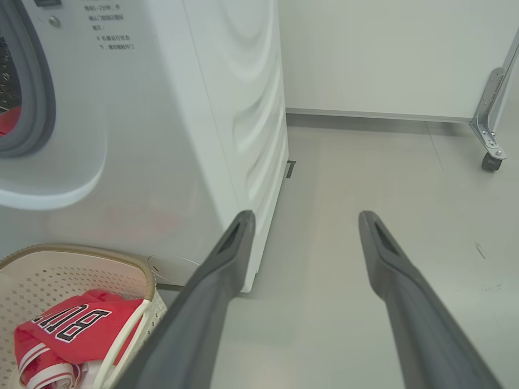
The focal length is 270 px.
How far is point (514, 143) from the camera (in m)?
0.806
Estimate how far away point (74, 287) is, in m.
0.470
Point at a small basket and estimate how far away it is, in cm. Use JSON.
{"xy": [47, 273], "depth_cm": 43.4}
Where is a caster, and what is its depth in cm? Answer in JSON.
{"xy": [489, 163], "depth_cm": 70.4}
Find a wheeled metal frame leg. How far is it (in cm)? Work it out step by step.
Position in the image: (480, 125)
Edges: (488, 81), (488, 170)
Apparent size = 170 − 81 = 89 px
Actual size ≈ 24.9 cm
Distance from the camera = focal length × actual size ÷ apparent size = 270 × 24.9 ÷ 89 = 75.5 cm
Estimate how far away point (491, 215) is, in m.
0.606
